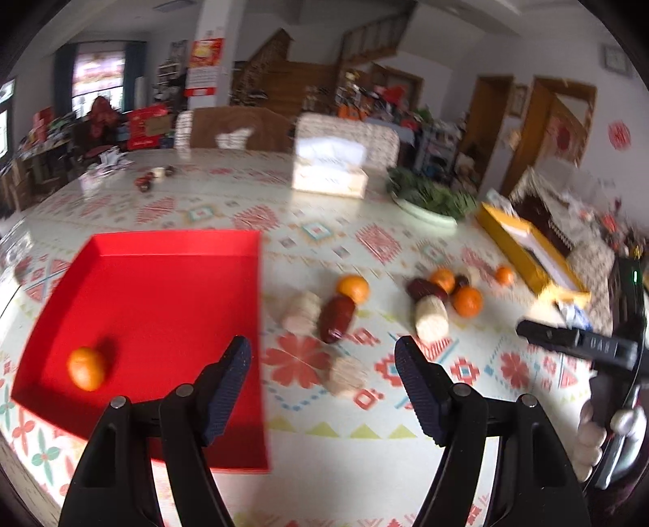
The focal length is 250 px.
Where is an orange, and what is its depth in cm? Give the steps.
Location: (352, 286)
Edges: (340, 279), (368, 296)
Apparent size = sqrt((368 - 340)^2 + (296 - 279)^2) = 33 px
Real size ≈ 3.2 cm
Depth = focal length * real size / apparent size = 250 * 3.2 / 33 = 24.2 cm
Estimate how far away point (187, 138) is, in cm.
79.6
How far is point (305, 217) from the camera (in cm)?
38.6
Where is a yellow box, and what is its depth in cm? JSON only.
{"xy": [492, 218], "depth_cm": 48.7}
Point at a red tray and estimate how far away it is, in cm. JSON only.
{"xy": [163, 300], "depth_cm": 21.0}
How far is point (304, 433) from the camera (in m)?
0.15
